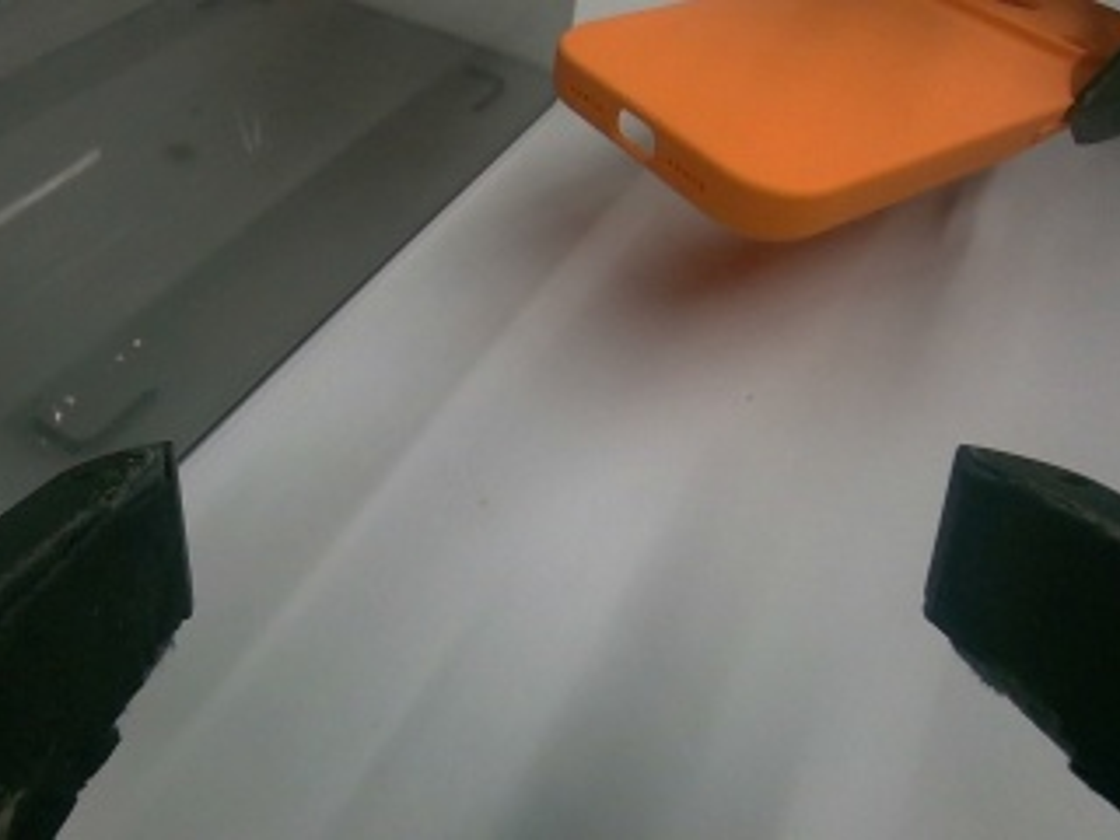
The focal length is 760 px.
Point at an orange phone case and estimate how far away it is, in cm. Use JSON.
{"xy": [803, 110], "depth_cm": 15.6}
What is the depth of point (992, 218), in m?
0.239
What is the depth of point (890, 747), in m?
0.144
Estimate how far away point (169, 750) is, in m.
0.137
